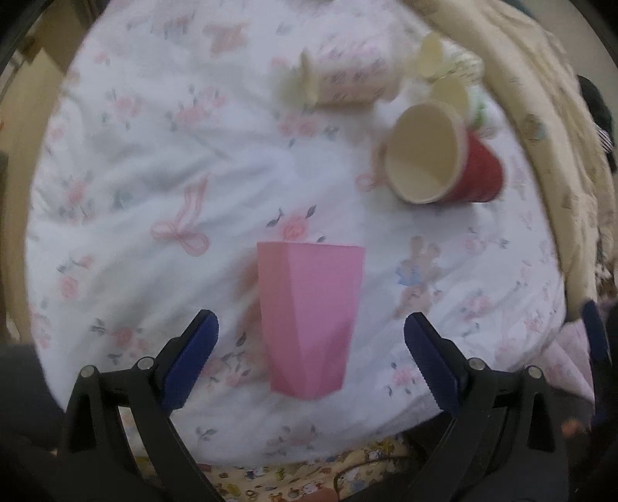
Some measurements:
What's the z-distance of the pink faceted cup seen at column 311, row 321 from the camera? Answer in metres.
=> 0.122
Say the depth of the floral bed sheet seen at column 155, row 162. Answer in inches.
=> 5.8
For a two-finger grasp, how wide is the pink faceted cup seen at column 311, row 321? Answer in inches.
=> 2.1
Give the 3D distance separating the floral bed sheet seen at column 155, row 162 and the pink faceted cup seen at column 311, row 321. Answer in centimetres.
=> 16.2
